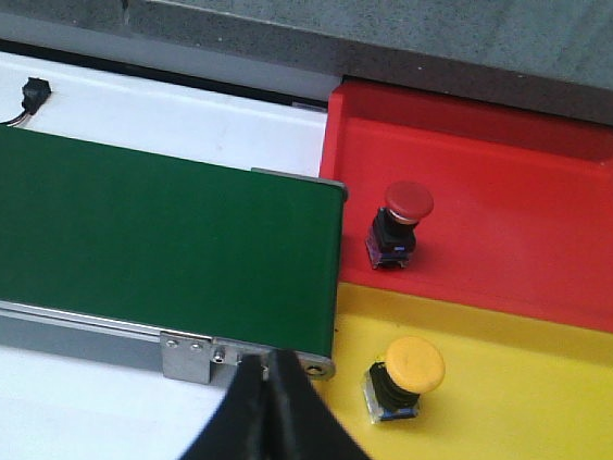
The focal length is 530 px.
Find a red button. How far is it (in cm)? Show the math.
Location: (408, 198)
Edge pixels: (387, 188), (431, 210)
Span in pixels = √((431 - 387)² + (210 - 188)²) = 49 px
Physical span ≈ 3.7 cm
Distance from the camera = focal length · physical span / span in pixels = 530 · 3.7 / 49 = 40.0 cm
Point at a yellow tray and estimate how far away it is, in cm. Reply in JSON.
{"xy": [512, 440], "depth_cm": 38.7}
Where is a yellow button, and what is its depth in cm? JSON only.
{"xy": [415, 367], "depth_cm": 33.3}
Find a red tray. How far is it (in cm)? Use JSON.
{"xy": [516, 238], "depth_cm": 50.0}
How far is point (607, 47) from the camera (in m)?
0.540
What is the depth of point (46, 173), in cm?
40.1
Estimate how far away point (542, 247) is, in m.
0.497
